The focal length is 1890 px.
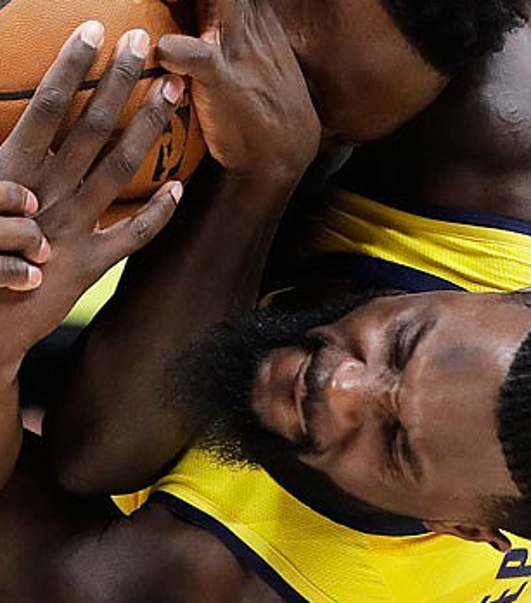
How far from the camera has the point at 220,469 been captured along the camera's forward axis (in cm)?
300

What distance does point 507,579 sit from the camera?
3.11m

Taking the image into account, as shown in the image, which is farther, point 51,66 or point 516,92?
point 516,92

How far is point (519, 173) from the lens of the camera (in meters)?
3.05

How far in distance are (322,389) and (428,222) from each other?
1.47ft

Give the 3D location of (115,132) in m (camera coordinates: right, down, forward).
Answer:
(-0.20, -0.22, 2.47)

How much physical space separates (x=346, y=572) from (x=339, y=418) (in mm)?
363

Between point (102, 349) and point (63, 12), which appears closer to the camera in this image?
point (63, 12)

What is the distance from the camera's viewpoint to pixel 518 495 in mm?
2670

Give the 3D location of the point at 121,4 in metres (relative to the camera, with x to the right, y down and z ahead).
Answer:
(-0.19, -0.39, 2.45)

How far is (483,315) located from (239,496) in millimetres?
545

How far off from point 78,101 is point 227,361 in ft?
1.80

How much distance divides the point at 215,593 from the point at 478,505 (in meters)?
0.50

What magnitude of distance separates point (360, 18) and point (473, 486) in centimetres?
69

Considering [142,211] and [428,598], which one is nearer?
[142,211]

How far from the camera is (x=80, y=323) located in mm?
6940

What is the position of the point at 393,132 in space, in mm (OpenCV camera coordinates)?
(203, -269, 3010)

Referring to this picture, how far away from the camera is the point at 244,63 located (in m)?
2.60

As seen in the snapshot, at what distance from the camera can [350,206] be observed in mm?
3140

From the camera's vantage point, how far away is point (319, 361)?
274 cm

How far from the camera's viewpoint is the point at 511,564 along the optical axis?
309 cm
